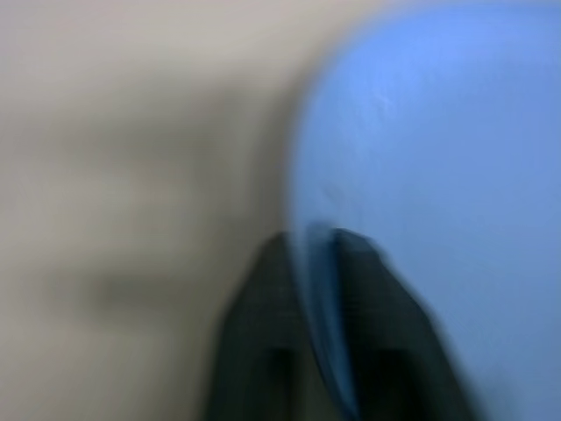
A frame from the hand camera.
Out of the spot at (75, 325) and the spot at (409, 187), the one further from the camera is the spot at (409, 187).
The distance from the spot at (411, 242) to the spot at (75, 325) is 9.8 cm.
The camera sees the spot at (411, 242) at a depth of 10.6 cm.
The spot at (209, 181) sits 10.9 cm from the camera.
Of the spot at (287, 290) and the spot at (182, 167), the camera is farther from the spot at (182, 167).
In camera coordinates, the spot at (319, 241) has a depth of 9.7 cm.
